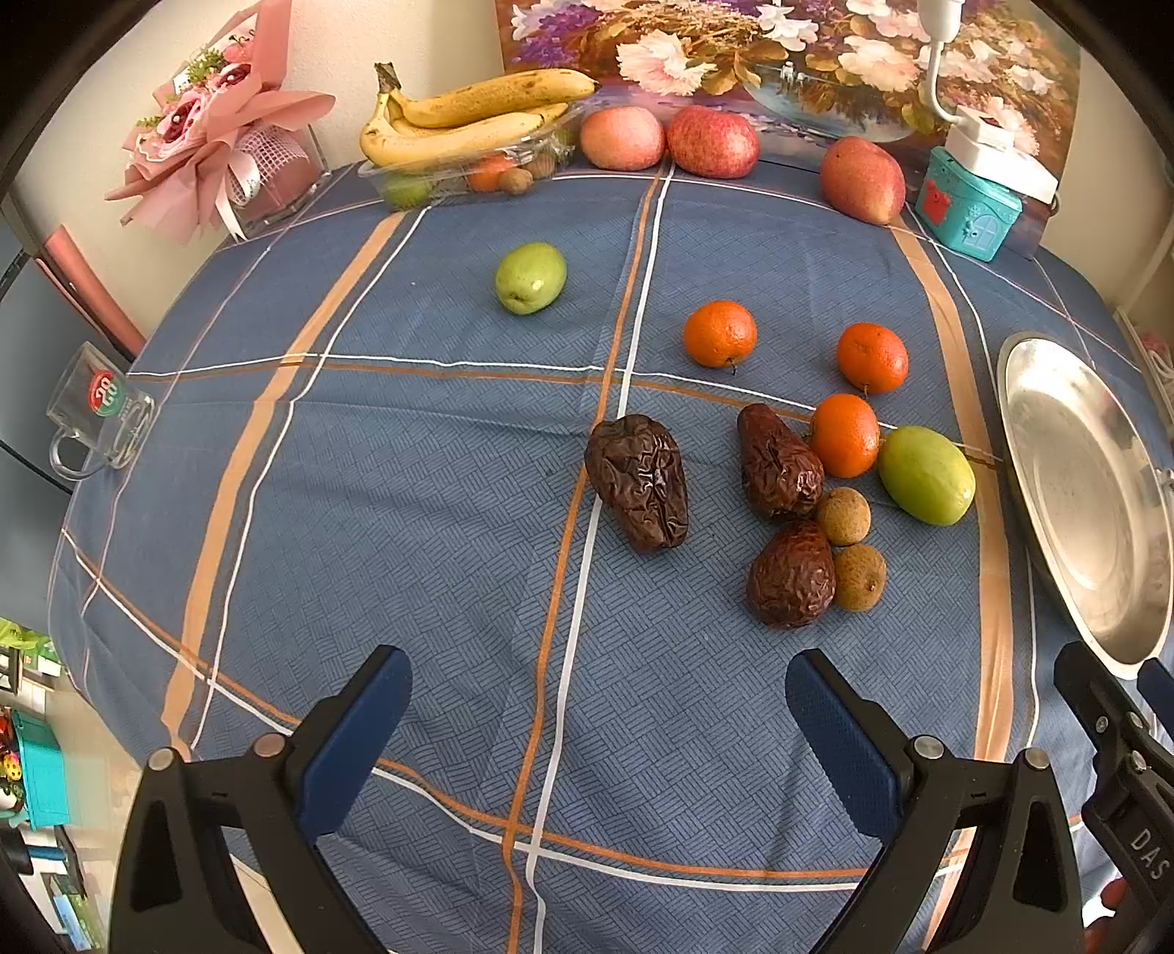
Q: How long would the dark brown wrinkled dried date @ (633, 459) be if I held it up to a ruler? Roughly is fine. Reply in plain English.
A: 5 cm end to end.
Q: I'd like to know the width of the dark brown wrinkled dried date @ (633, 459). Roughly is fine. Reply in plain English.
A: Somewhere near 4 cm.
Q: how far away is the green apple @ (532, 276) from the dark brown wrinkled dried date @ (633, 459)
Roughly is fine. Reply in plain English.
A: Somewhere around 13 cm.
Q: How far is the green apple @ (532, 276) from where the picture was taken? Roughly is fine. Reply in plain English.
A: Somewhere near 22 cm.
